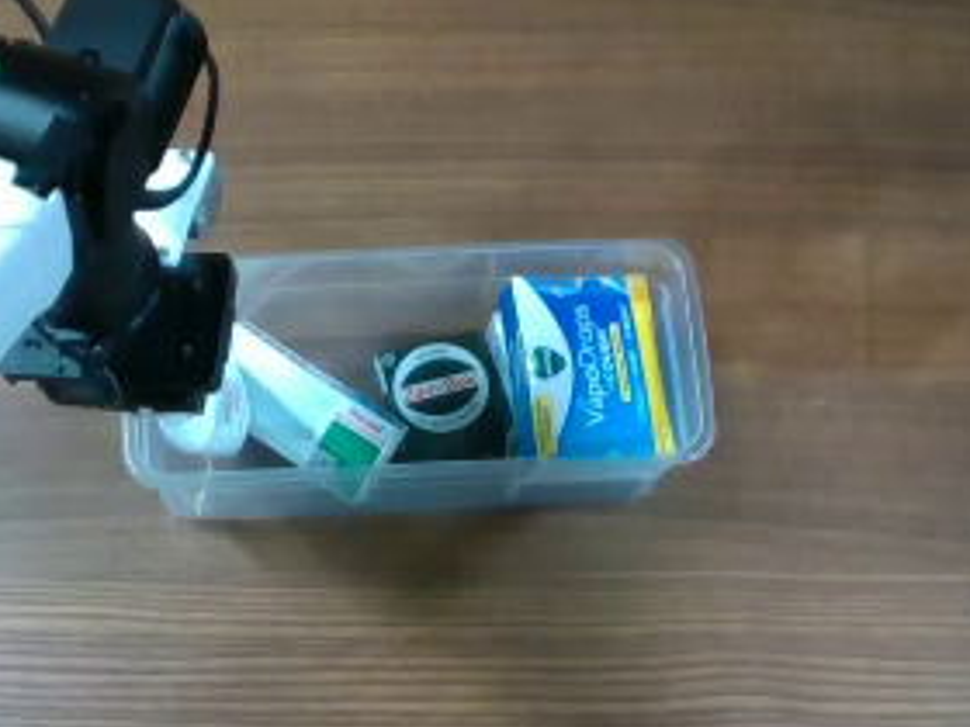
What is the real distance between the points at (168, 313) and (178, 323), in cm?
1.1
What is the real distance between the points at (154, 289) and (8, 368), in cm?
8.4
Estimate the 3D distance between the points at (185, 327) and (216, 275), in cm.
2.8
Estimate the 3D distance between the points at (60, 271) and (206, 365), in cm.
15.2
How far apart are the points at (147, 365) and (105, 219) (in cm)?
13.6
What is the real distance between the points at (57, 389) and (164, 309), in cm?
6.5
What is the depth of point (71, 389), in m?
0.70
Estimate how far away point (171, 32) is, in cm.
63.1
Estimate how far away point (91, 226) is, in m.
0.56
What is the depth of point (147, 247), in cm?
65.6
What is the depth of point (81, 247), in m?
0.56
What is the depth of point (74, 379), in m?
0.70
